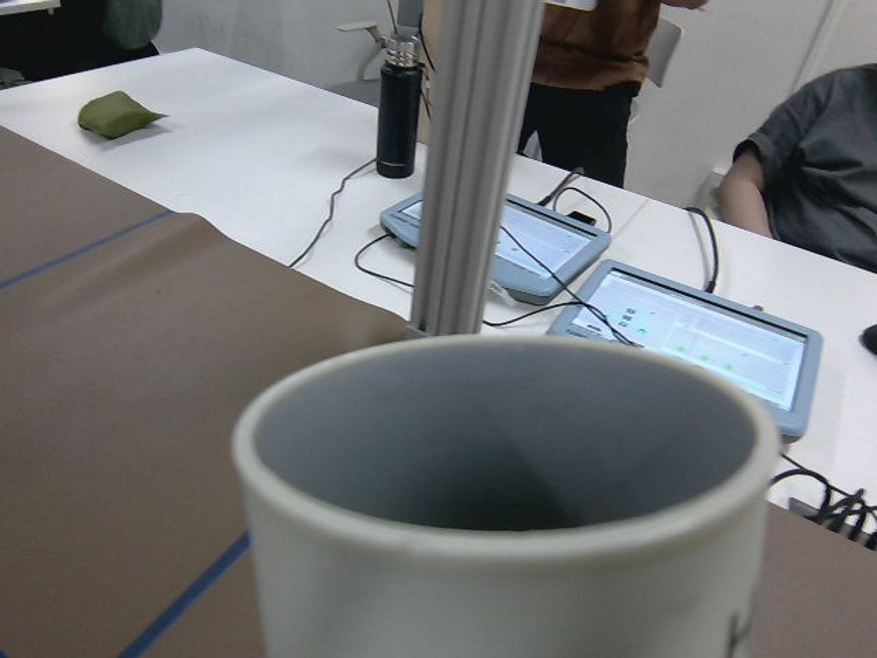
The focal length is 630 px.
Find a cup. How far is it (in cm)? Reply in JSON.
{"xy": [461, 496], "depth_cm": 14.8}
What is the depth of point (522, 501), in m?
0.15
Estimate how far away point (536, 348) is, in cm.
13.5
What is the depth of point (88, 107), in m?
1.15
